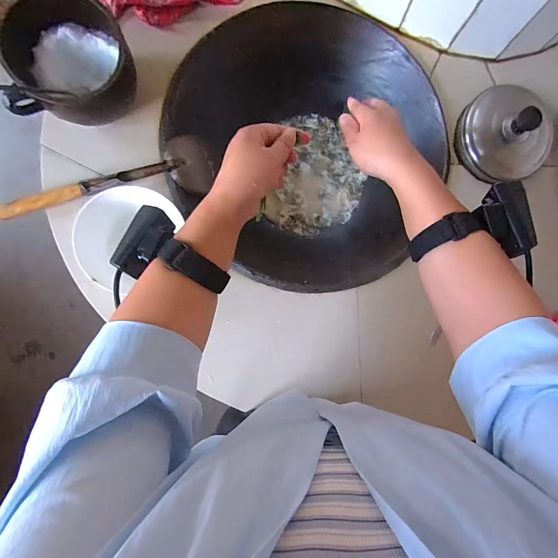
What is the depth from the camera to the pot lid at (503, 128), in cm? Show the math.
Edges: (454, 134), (553, 134)
Real span parallel to the image plane ≈ 18.2 cm
Span in pixels = 553 - 454 = 99 px
Focal length ≈ 300 px
Distance from the camera = focal length × real span / span in pixels = 300 × 18.2 / 99 = 55.2 cm
